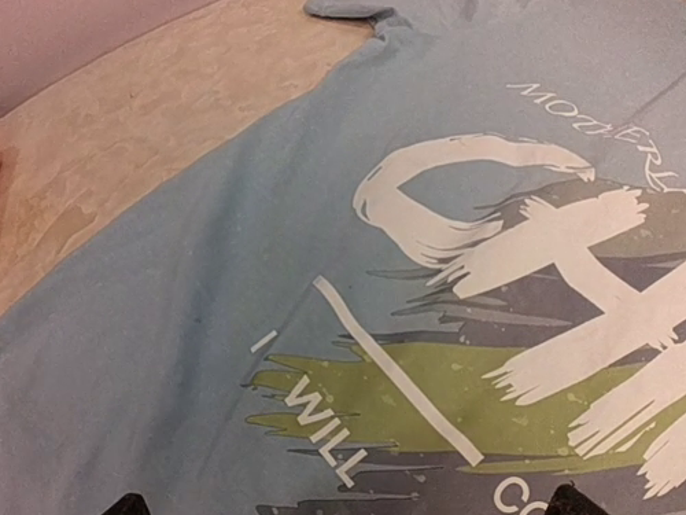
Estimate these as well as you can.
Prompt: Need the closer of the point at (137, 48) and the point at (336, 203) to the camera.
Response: the point at (336, 203)

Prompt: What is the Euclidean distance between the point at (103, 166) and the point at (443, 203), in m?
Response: approx. 0.197 m

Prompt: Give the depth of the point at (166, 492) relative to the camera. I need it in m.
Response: approx. 0.150 m

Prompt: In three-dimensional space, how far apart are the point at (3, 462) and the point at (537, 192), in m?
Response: approx. 0.264 m

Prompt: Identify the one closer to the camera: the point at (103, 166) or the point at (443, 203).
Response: the point at (443, 203)

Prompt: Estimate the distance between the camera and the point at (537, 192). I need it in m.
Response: approx. 0.198 m

